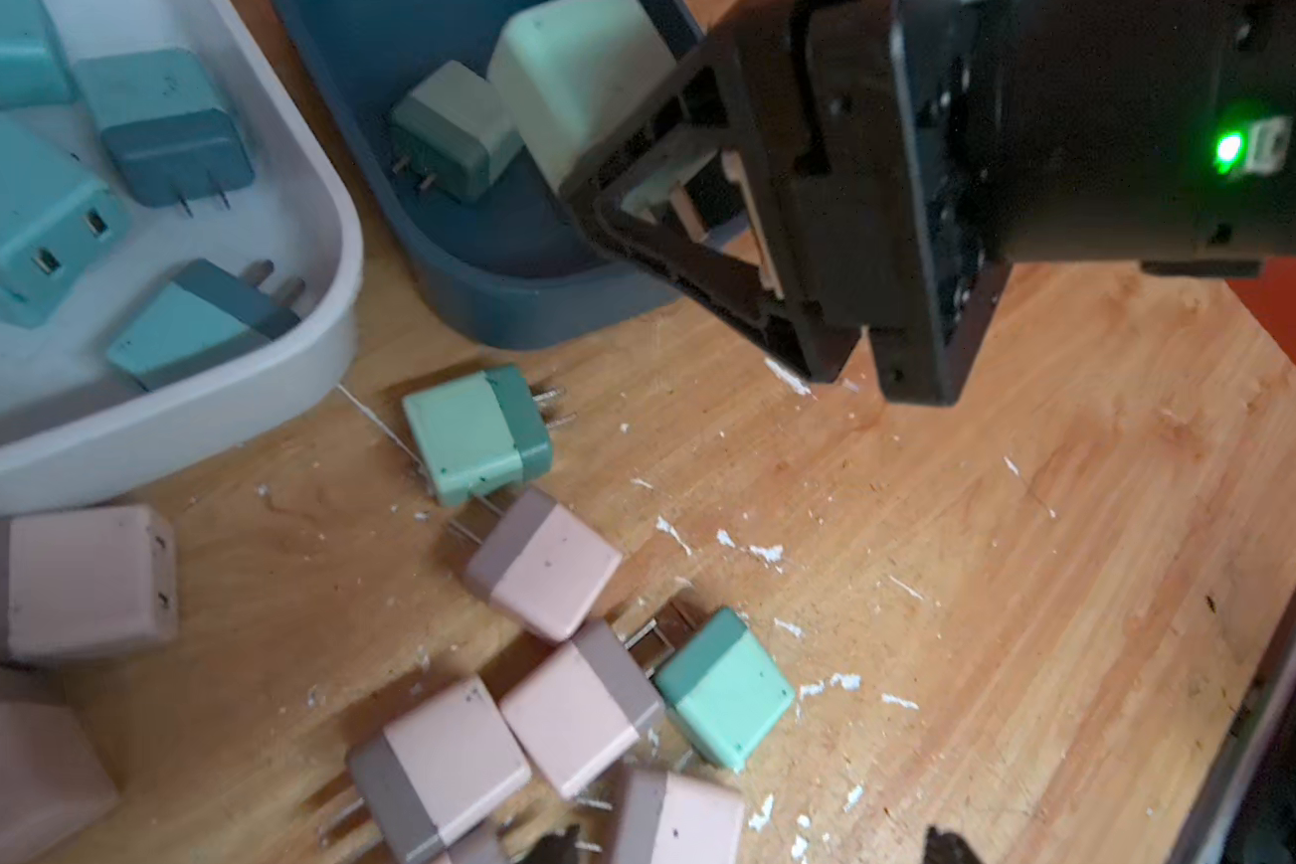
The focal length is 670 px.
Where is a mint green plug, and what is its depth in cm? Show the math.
Pixel: (727, 693)
Edge pixels: (682, 648), (768, 733)
Size in pixels = √((768 - 682)² + (733 - 648)²) = 121 px
Actual size ≈ 4.5 cm
Distance from the camera = focal length × actual size / size in pixels = 670 × 4.5 / 121 = 24.9 cm
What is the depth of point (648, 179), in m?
0.150
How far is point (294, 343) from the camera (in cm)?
20.5
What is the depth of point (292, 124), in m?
0.229
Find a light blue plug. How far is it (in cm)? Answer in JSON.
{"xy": [210, 316], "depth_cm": 23.3}
